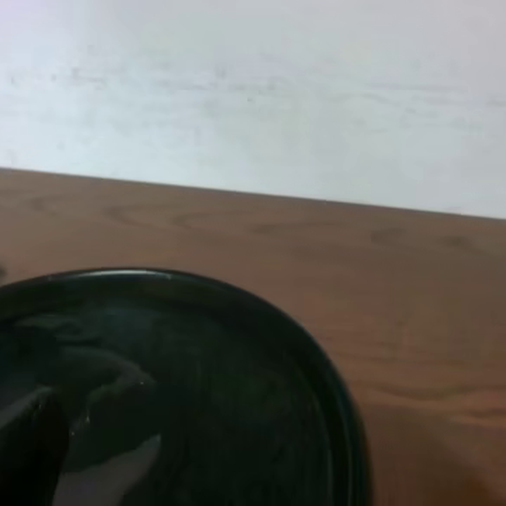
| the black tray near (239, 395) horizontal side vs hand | left |
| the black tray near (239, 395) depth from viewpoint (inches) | 12.2 |
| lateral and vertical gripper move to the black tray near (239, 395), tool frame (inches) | left 1.0 and down 5.8 |
